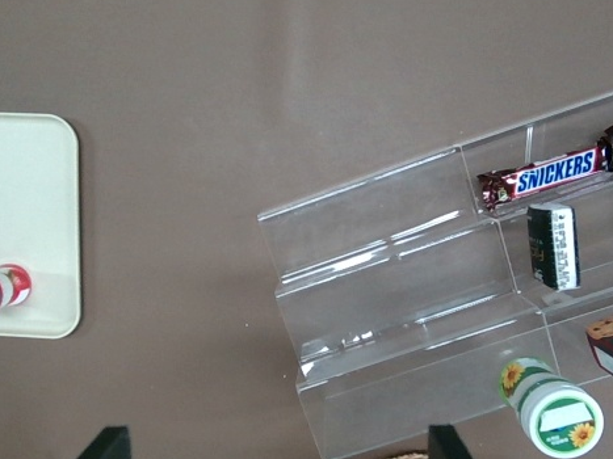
Input: Looking at this photo, what's the depth of point column 211, row 386 in metres? Digits only.
Output: 0.615
Input: Between point column 583, row 137 and point column 378, row 144, how far is it in metres? Digits only.
Output: 0.217
Input: Say the depth of point column 389, row 362. In metres, please. Digits only.
Output: 0.572
Input: Report the depth value at point column 338, row 238. In metres, please. Digits only.
Output: 0.582
